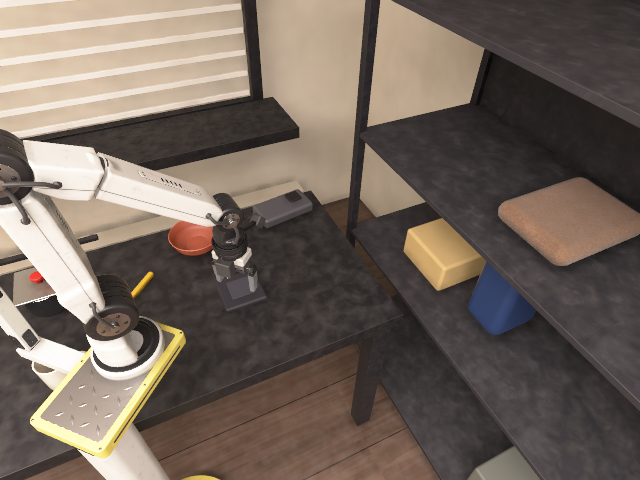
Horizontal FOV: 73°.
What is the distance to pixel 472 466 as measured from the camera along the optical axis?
1653mm

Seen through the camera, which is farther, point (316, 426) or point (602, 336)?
point (316, 426)

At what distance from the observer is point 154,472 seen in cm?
101.3

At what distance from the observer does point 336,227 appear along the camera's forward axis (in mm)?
1555

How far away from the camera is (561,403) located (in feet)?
3.98

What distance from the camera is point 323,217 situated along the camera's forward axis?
5.228 feet

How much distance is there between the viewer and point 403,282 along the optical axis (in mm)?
1522

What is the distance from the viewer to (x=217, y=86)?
202.4 centimetres

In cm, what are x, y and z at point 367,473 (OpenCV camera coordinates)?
(18.2, 89.5, 166.4)

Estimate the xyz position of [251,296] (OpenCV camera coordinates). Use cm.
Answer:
(-20.5, 16.9, 129.7)

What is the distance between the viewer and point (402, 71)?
81.09 inches

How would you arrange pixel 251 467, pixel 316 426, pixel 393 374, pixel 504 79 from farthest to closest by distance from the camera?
pixel 393 374 > pixel 316 426 > pixel 251 467 > pixel 504 79

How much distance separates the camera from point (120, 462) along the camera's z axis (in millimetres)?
867

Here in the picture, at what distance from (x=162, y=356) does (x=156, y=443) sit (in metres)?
1.09

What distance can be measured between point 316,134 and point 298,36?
551 mm

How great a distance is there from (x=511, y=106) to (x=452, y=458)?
131.3 centimetres

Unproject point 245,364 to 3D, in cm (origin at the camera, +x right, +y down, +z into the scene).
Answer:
(-19.9, 33.2, 115.7)

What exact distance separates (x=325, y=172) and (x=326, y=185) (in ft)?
0.34

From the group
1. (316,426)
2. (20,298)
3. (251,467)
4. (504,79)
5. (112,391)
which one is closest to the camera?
(112,391)

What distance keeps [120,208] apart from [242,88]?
0.87 m

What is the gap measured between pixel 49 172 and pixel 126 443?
1.927 ft

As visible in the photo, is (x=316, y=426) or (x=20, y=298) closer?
(x=20, y=298)

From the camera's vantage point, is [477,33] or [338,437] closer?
[477,33]
